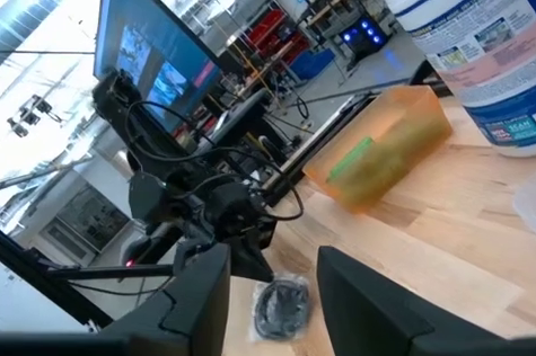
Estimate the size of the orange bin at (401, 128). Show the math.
Real size: about 18.1 cm
Edges: (326, 194), (436, 97)
Apparent size = sqrt((436 - 326)^2 + (194 - 97)^2) = 147 px
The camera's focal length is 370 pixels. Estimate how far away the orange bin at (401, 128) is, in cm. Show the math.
Depth = focal length * real size / apparent size = 370 * 18.1 / 147 = 45.6 cm
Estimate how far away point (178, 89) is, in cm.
119.7
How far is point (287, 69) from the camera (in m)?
4.760
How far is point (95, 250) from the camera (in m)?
4.952
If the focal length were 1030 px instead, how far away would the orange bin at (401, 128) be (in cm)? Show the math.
Depth = focal length * real size / apparent size = 1030 * 18.1 / 147 = 126.8 cm
